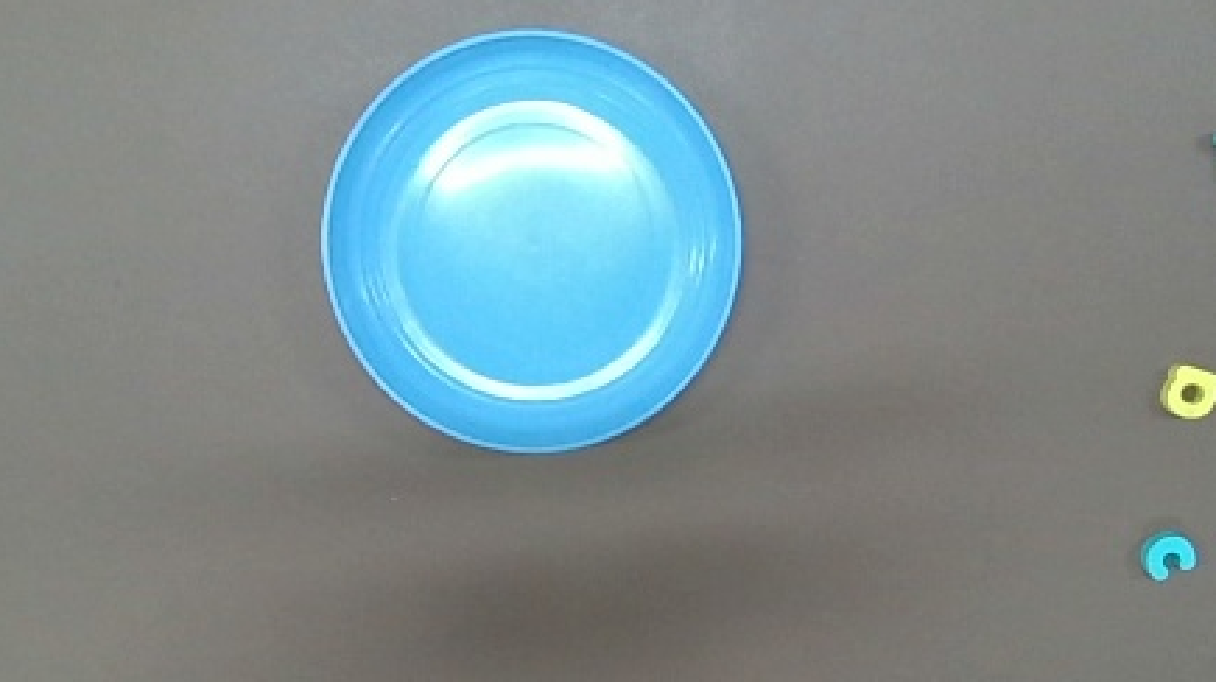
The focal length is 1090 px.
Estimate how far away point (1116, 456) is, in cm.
54.7
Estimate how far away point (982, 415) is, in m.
0.54
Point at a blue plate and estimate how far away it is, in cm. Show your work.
Position in the image: (529, 222)
Edges: (532, 32), (532, 451)
Size in pixels = 451 - 32 = 419 px
Physical size ≈ 19.7 cm
Depth = focal length * physical size / size in pixels = 1090 * 19.7 / 419 = 51.2 cm
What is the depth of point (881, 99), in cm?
51.9
